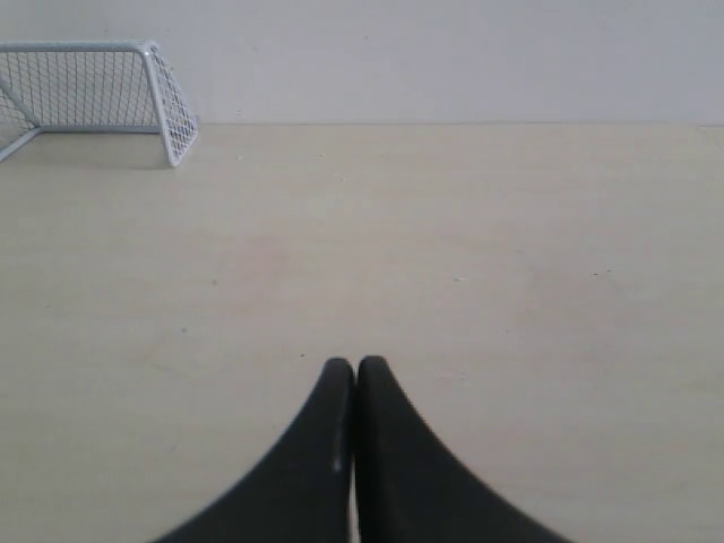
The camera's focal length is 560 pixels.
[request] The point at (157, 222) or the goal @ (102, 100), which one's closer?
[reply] point at (157, 222)
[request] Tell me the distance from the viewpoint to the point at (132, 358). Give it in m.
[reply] 0.357
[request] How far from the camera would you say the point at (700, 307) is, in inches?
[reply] 15.4
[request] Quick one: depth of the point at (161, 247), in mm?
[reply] 461
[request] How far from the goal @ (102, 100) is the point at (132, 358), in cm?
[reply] 40.9
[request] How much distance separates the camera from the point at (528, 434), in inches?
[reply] 12.0
